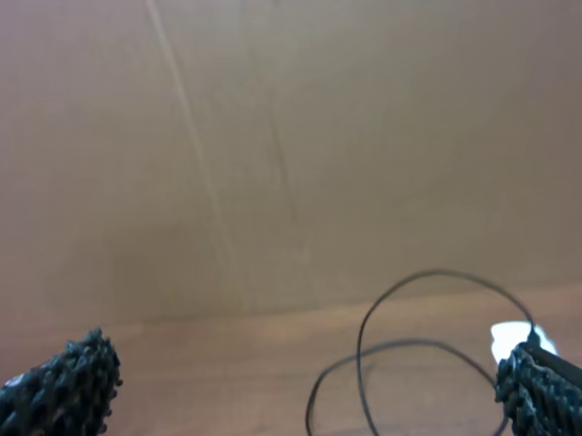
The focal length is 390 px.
Tell me which of the point at (554, 190) and the point at (125, 139) sits nearer to the lens.
=> point at (554, 190)
Which would the camera see as farther away: the point at (417, 287) or the point at (21, 311)?
=> point at (21, 311)
What's the distance between the point at (417, 287) and the point at (125, 139)? Measure in cm. Number only.
=> 56.9
Guess how far the point at (515, 87) is from the lens. Measure in cm. Number only.
=> 52.8
what is distance of the point at (376, 156) to the camera
Measure in cm. Number only.
=> 61.0
Give the depth of the point at (129, 46) relative to the camera. Measure in cm. Number only.
=> 62.7
dist the point at (515, 87) to the point at (21, 311)? Measure in cm. Number only.
=> 107.2
